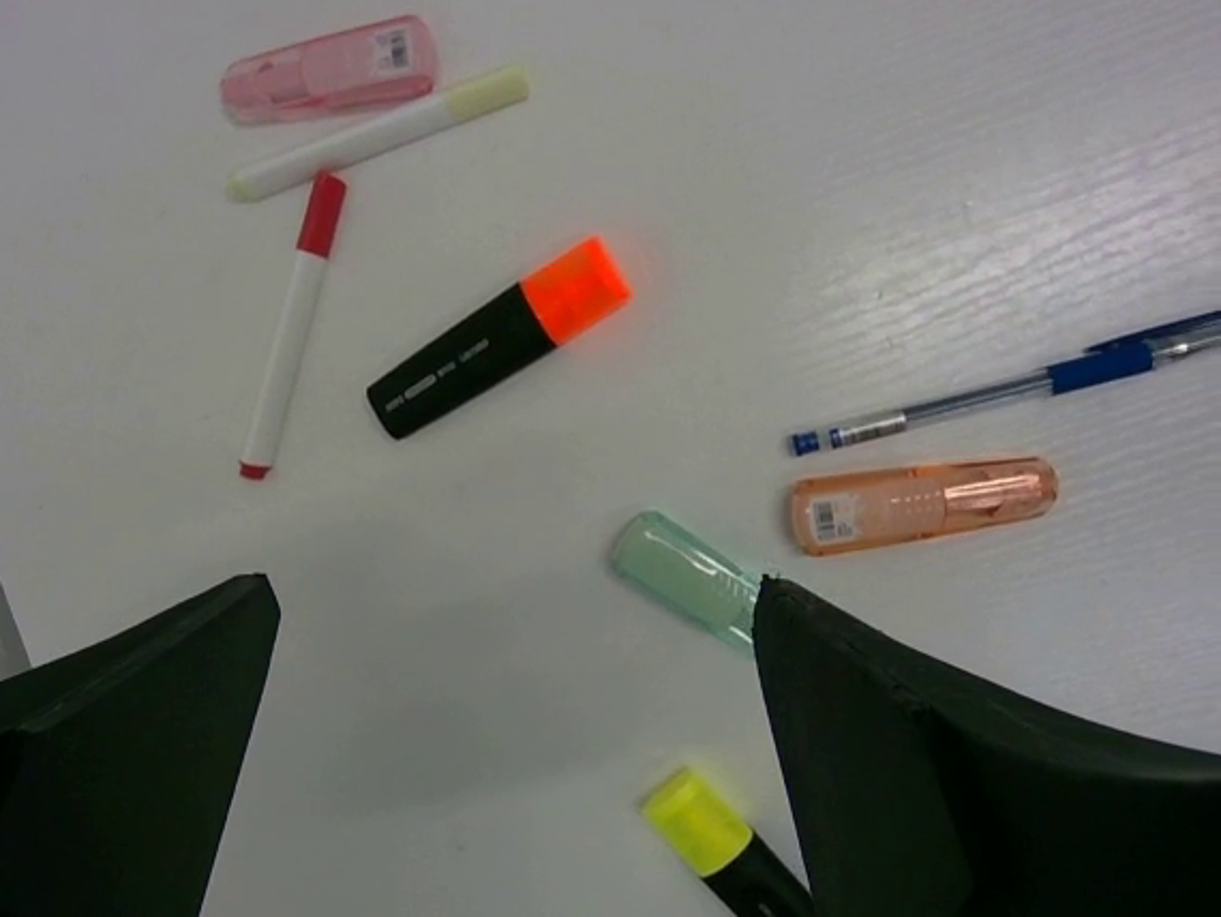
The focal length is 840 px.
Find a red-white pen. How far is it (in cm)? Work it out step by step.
Pixel: (328, 189)
Edges: (253, 478), (332, 177)
Size in pixels = √((332 - 253)² + (478 - 177)²) = 311 px
True size ≈ 12.1 cm
Distance from the camera = focal length × true size / size in pixels = 840 × 12.1 / 311 = 32.7 cm
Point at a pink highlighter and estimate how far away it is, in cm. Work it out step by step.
Pixel: (380, 63)
Edges: (319, 37), (338, 109)
Size in pixels = √((338 - 319)² + (109 - 37)²) = 74 px
True size ≈ 2.7 cm
Distance from the camera = focal length × true size / size in pixels = 840 × 2.7 / 74 = 30.6 cm
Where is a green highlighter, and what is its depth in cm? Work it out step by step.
Pixel: (680, 570)
Edges: (675, 610), (714, 550)
Size in pixels = √((714 - 675)² + (610 - 550)²) = 72 px
True size ≈ 2.5 cm
Distance from the camera = focal length × true size / size in pixels = 840 × 2.5 / 72 = 29.2 cm
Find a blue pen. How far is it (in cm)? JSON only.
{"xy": [1138, 352], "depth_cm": 26.6}
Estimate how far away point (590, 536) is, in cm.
31.6
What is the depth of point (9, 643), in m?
0.45
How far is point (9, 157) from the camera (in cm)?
35.1
